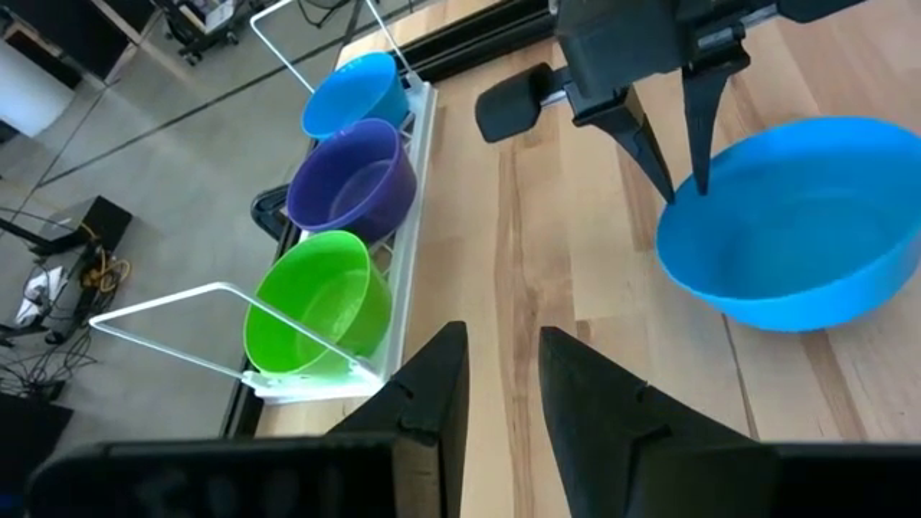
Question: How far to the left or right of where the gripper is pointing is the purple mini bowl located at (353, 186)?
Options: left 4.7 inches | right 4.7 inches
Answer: left 4.7 inches

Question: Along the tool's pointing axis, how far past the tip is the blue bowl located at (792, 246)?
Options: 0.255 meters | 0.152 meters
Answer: 0.152 meters

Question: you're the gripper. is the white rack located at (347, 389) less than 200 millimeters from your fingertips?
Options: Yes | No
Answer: No

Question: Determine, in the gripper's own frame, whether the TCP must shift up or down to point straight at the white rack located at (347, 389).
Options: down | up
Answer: down

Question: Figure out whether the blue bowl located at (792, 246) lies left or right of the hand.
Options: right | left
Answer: right

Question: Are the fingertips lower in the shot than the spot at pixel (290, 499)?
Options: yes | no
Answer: no

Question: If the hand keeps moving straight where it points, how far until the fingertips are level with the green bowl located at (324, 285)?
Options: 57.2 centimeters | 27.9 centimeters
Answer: 27.9 centimeters

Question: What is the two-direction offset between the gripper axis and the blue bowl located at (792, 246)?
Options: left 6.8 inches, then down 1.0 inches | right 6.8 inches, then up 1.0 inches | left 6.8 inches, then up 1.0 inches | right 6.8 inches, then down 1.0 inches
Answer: right 6.8 inches, then down 1.0 inches

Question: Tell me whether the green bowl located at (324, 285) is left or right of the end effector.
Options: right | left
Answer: left

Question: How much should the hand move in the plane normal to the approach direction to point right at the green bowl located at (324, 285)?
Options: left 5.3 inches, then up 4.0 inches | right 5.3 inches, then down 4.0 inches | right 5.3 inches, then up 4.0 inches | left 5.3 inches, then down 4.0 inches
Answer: left 5.3 inches, then down 4.0 inches

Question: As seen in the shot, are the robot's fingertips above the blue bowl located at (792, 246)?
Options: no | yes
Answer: no

